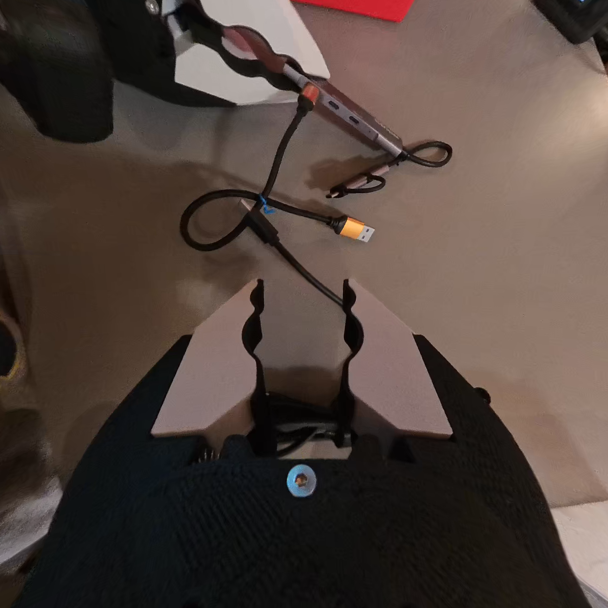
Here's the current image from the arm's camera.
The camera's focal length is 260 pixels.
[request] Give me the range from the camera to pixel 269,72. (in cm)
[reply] 17.6 centimeters
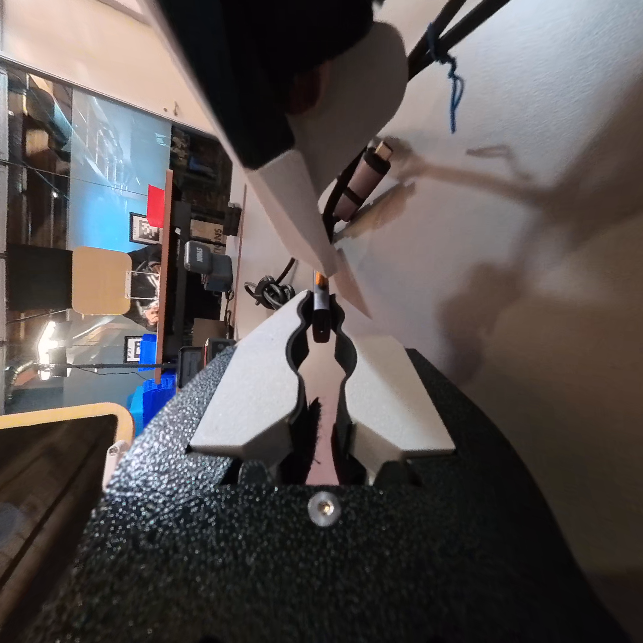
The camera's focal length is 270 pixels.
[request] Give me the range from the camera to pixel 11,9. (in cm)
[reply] 257.0 centimeters
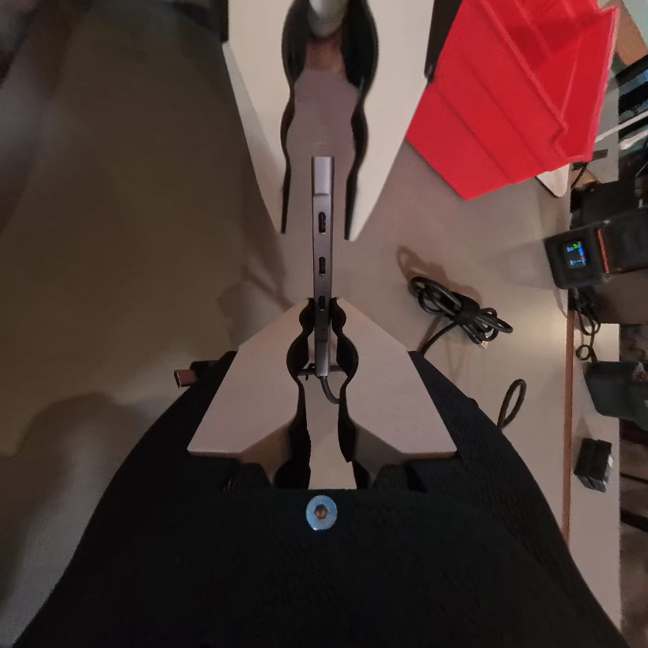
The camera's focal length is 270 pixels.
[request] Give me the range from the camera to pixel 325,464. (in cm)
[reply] 20.4 centimeters
